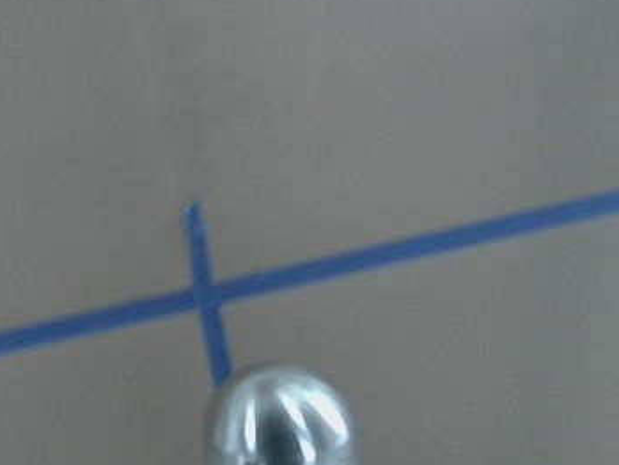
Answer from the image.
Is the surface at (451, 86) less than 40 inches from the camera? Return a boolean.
true
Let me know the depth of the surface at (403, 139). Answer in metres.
0.367 metres or so.
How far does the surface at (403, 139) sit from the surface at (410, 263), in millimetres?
It's about 54 millimetres.
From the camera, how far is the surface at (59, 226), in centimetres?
Its depth is about 34.4 centimetres.
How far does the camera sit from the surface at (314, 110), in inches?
The surface at (314, 110) sits about 14.2 inches away.
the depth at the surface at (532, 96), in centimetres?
Depth: 37.6 centimetres.
